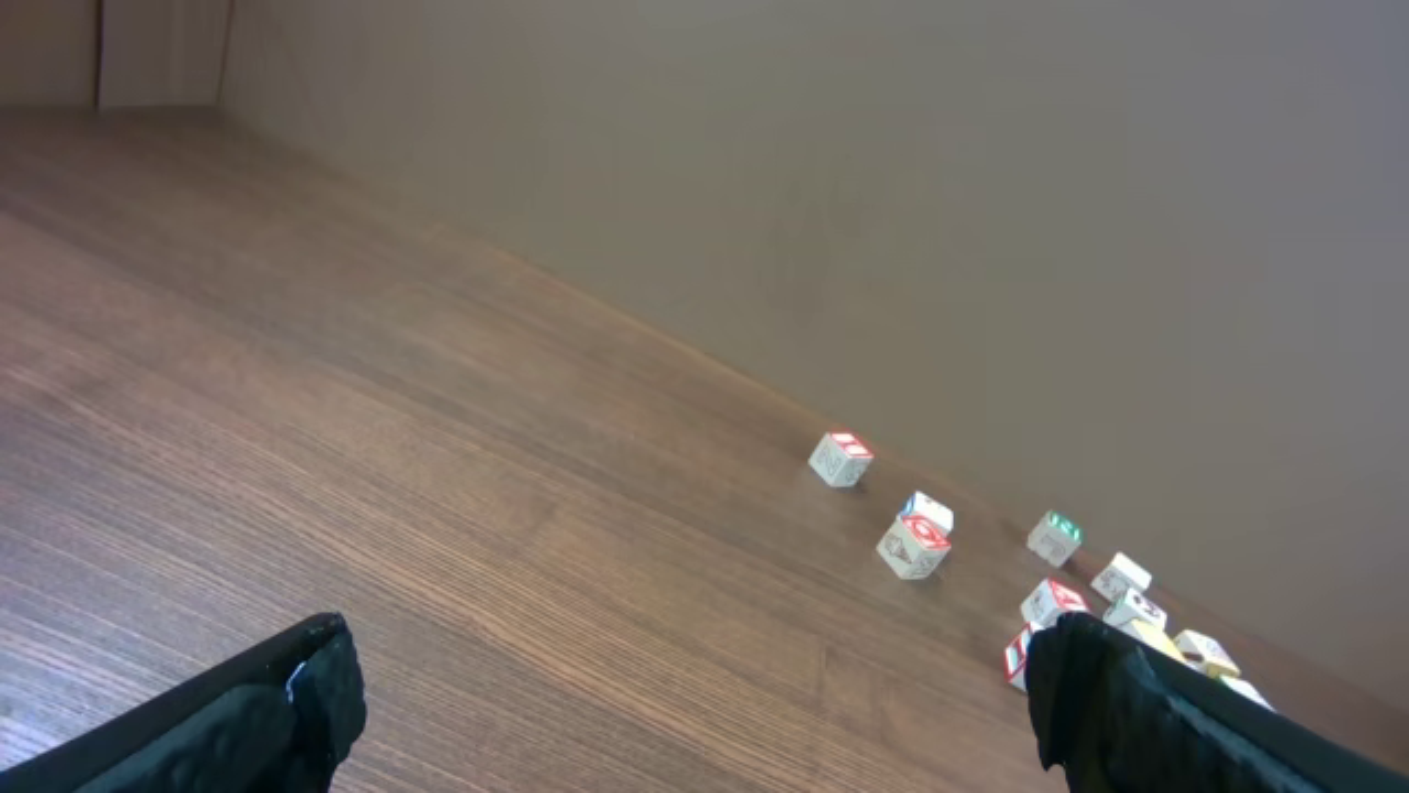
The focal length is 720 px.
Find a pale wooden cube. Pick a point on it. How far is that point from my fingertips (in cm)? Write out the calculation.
Where the fingertips would meet: pixel (698, 651), depth ≈ 9.5 cm
Pale wooden cube: pixel (839, 461), depth ≈ 52.9 cm
Forward = object depth - fingertip depth = 52.9 - 9.5 = 43.4 cm
Right of the fingertips ≈ 10.0 cm
Down from the fingertips ≈ 1.2 cm
Straight-line distance = √(forward² + right² + down²) = √(43.4² + 10.0² + 1.2²) = 44.6 cm
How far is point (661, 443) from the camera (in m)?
0.481
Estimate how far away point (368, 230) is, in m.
0.554
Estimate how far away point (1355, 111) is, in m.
0.481
